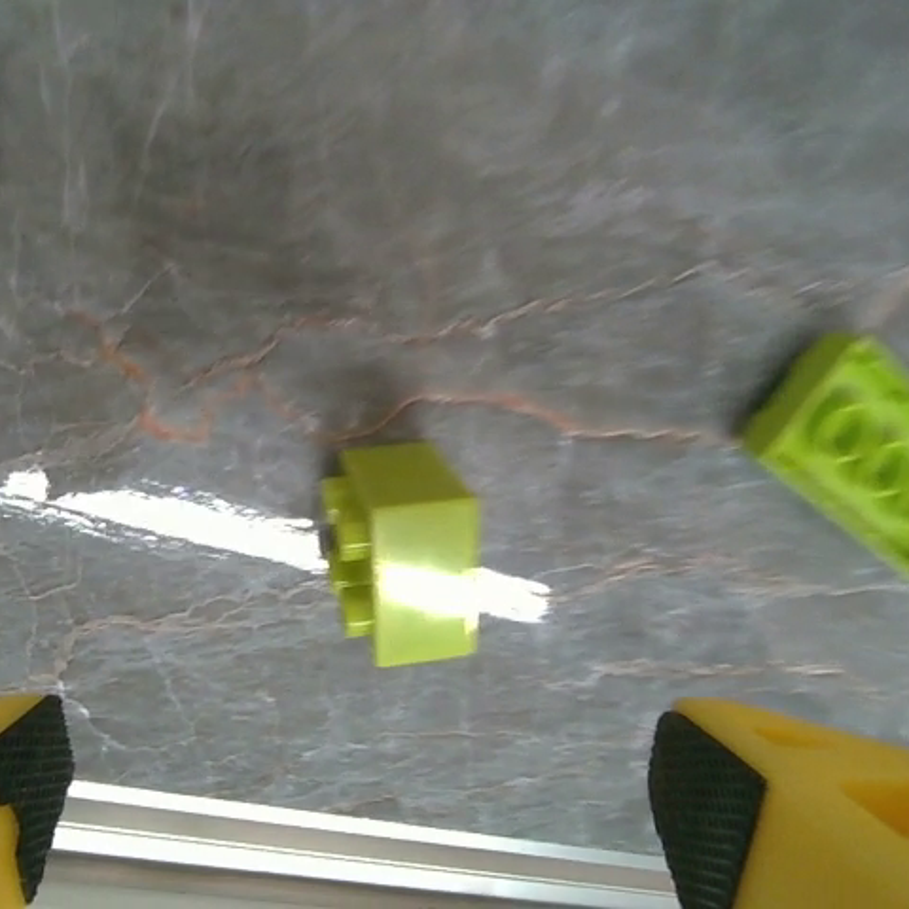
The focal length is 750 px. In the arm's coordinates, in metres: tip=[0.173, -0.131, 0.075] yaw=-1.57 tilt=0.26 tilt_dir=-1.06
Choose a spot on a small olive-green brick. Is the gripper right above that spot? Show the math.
Small olive-green brick: pixel (398, 550)
Spot straight below the gripper: (289, 522)
Error right in the picture ≈ 0.015 m
Error up in the picture ≈ 0.007 m, ignoring height (the point only appears below the landing spot because of the viewpoint)
Picture right, in the arm's axes = (cos(yaw), sin(yaw)) = (cos(-1.57), sin(-1.57)) = (0.001, -1.000)
Picture up, in the arm's axes = (-sin(yaw), cos(yaw)) = (1.000, 0.001)
Move = error right × picture right + error up × picture up = 0.015 × (0.001, -1.000) + 0.007 × (1.000, 0.001) = (0.007, -0.015) m
Goal = tip + move = (0.173, -0.131) + (0.007, -0.015) = (0.180, -0.146) m
Length of the move = √(0.007² + (-0.015)²) = 0.017 m
Lined up (within 0.02 m)? 0.017 < 0.02, so yes
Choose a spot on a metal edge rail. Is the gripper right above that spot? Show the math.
Metal edge rail: pixel (324, 830)
Spot straight below the gripper: (289, 522)
Error right in the picture ≈ 0.005 m
Error up in the picture ≈ -0.085 m
Picture right, in the arm's axes = (cos(yaw), sin(yaw)) = (cos(-1.57), sin(-1.57)) = (0.001, -1.000)
Picture up, in the arm's axes = (-sin(yaw), cos(yaw)) = (1.000, 0.001)
Move = error right × picture right + error up × picture up = 0.005 × (0.001, -1.000) + (-0.085) × (1.000, 0.001) = (-0.085, -0.005) m
Goal = tip + move = (0.173, -0.131) + (-0.085, -0.005) = (0.088, -0.136) m
Length of the move = √((-0.085)² + (-0.005)²) = 0.085 m
Lined up (within 0.02 m)? 0.085 ≥ 0.02, so no
